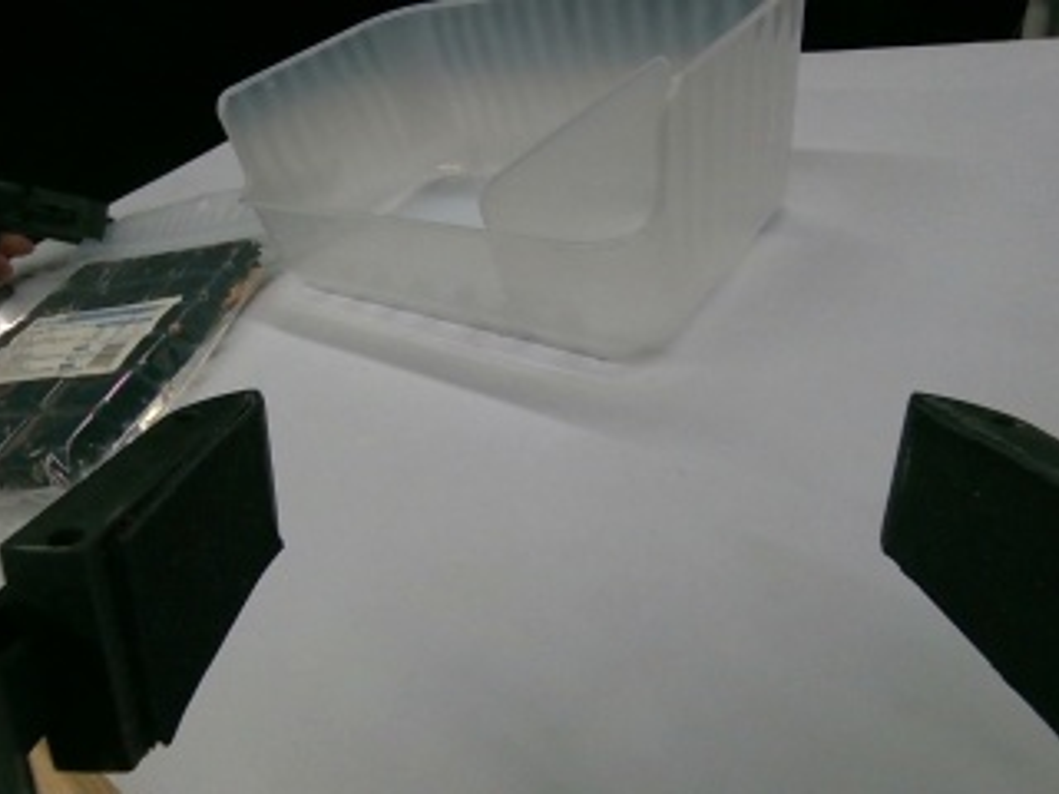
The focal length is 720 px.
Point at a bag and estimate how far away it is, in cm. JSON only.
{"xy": [64, 355], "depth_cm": 33.2}
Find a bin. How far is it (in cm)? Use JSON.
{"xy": [544, 183], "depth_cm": 26.6}
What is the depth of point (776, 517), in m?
0.189
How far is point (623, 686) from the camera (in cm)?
16.5
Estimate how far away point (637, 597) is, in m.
0.182
